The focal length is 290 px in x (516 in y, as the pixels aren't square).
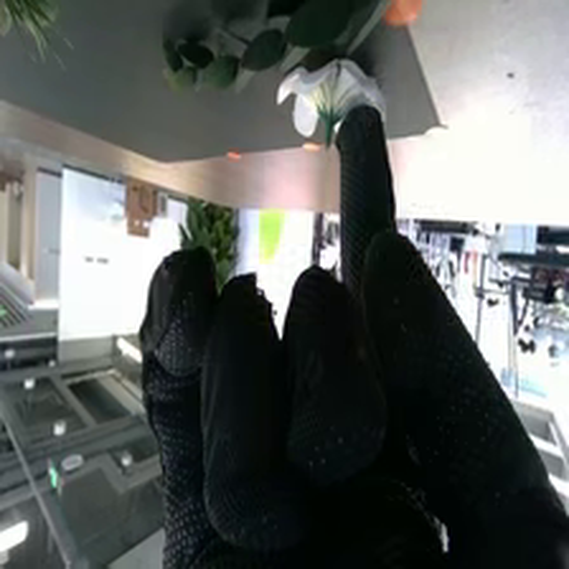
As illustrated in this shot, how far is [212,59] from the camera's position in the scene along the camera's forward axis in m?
0.13

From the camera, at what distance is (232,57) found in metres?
0.13

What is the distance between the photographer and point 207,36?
0.439 feet

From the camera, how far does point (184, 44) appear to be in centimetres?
13.7

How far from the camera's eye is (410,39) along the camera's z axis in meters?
0.12

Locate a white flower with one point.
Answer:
[328, 87]

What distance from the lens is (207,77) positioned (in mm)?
134
